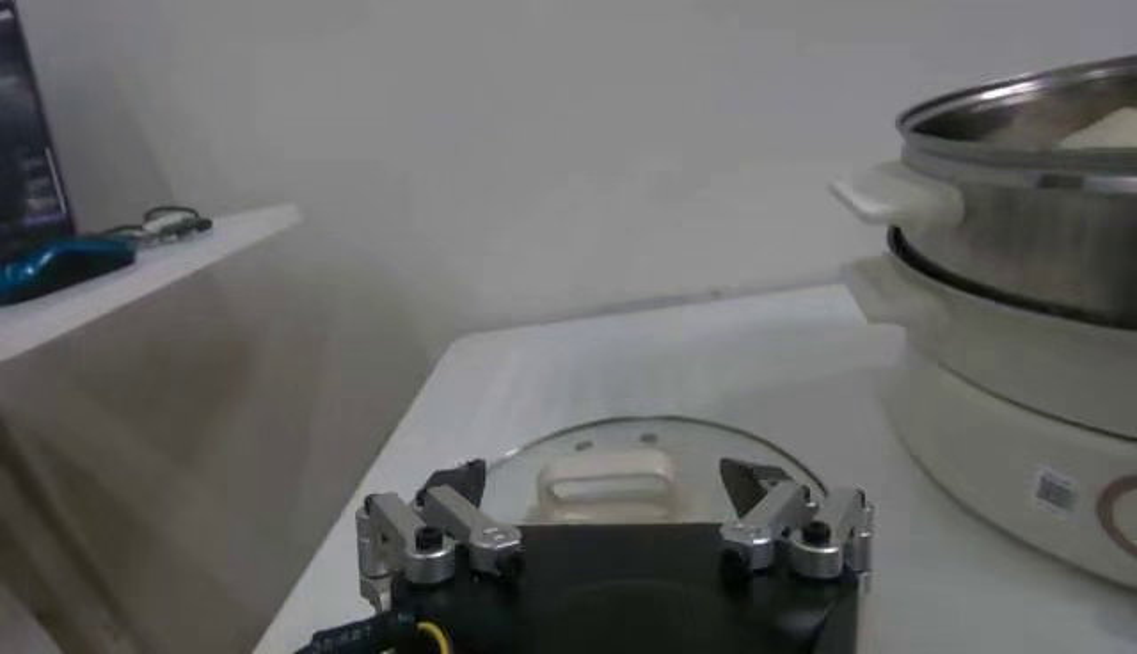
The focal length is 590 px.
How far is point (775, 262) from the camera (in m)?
0.70
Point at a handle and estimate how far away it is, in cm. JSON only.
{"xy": [894, 196], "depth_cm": 31.0}
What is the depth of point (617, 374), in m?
0.60
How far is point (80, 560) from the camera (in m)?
1.12
